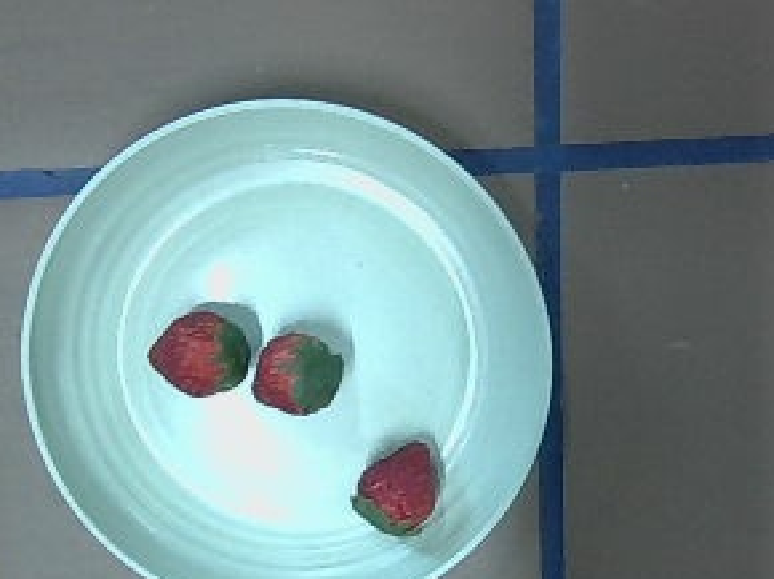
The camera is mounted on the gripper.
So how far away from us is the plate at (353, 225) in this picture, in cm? 46.9
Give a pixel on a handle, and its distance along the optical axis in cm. not in this picture
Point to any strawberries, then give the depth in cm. (198, 353), 45.3 cm
